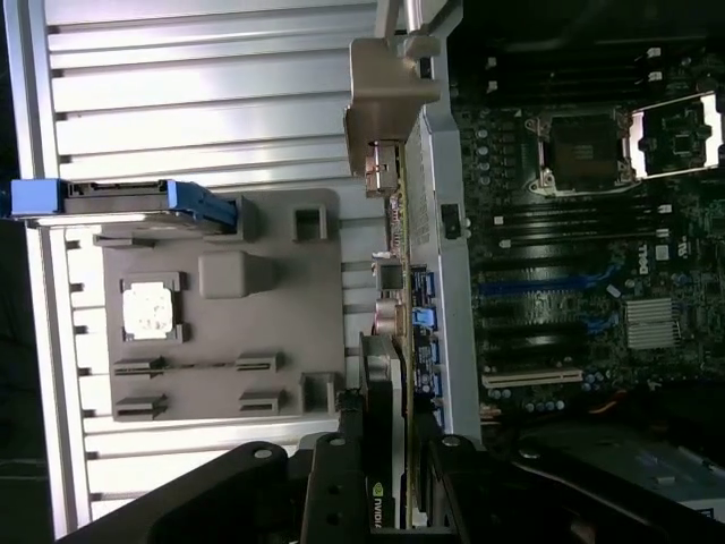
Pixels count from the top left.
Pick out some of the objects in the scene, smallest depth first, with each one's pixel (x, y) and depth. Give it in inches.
1. silver computer processor: [147, 308], 15.5 in
2. black computer motherboard: [595, 180], 15.6 in
3. gray plastic tray: [250, 320], 16.2 in

